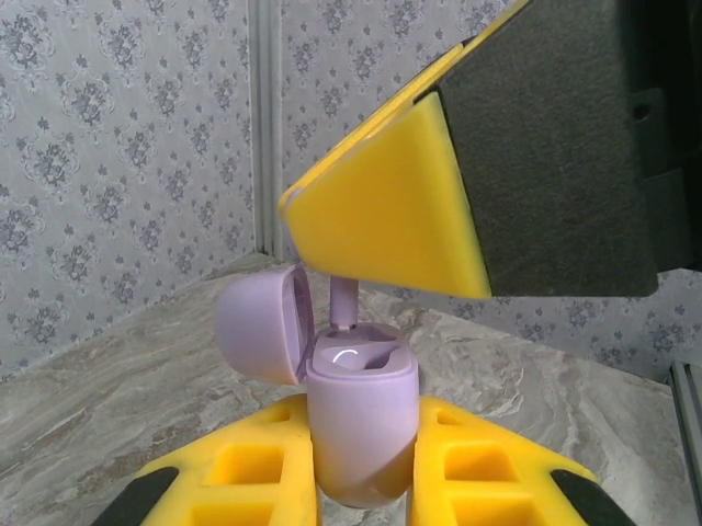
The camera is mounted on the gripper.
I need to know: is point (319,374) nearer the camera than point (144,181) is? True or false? True.
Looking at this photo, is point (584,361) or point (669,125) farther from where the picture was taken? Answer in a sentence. Of point (584,361) and point (669,125), the one sitting further away is point (584,361).
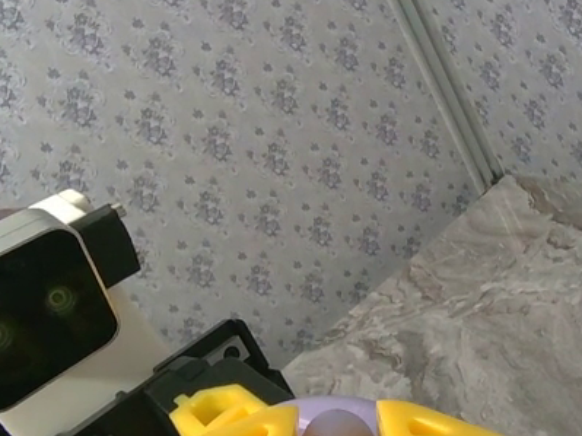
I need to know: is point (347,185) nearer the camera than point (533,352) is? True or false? False.
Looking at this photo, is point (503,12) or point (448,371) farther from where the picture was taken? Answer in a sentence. Of point (503,12) and point (448,371), the one sitting further away is point (503,12).
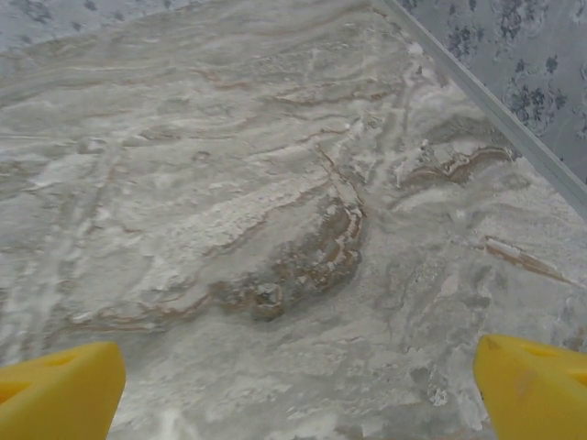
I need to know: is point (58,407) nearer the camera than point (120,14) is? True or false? True.
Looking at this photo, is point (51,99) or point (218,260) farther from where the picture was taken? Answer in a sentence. Of point (51,99) and point (218,260), the one sitting further away is point (51,99).
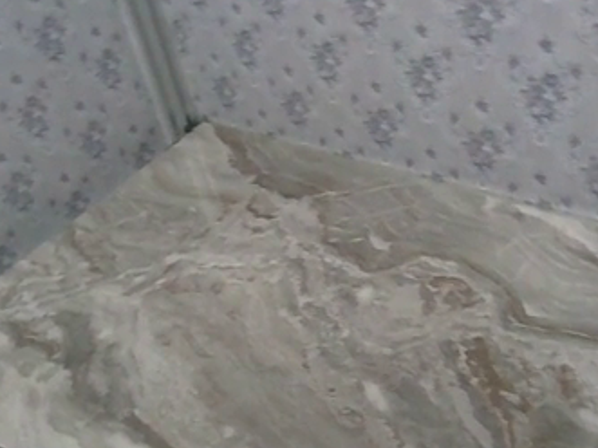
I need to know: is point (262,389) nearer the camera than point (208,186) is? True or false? True.
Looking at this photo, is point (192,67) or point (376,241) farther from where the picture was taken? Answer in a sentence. Of point (192,67) and point (376,241), the one sitting further away is point (192,67).
